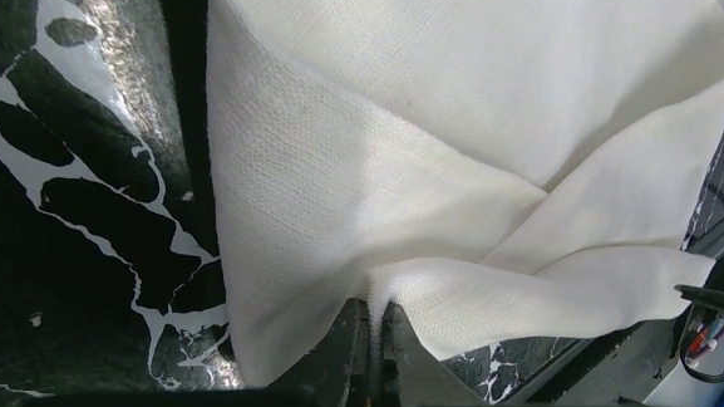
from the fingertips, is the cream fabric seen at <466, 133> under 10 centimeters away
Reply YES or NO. YES
